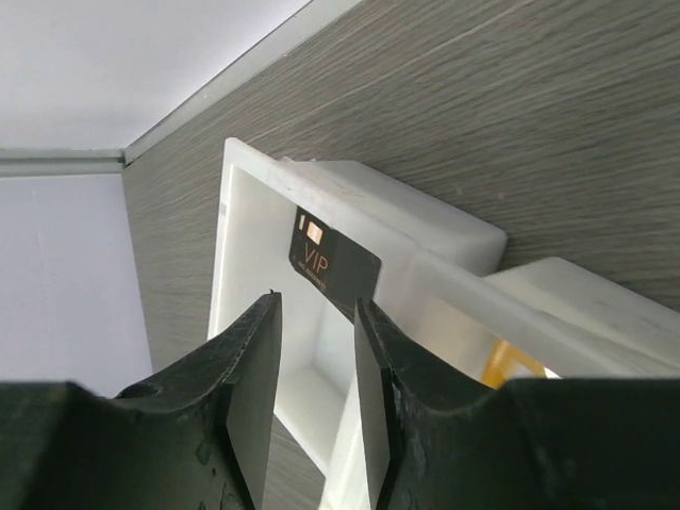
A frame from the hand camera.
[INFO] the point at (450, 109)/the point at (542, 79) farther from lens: the point at (450, 109)
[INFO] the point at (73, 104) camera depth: 396 mm
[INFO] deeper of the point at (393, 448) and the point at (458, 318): the point at (458, 318)
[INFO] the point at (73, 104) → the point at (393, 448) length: 440 mm
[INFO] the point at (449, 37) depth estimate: 202 mm
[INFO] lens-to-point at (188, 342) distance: 491 mm
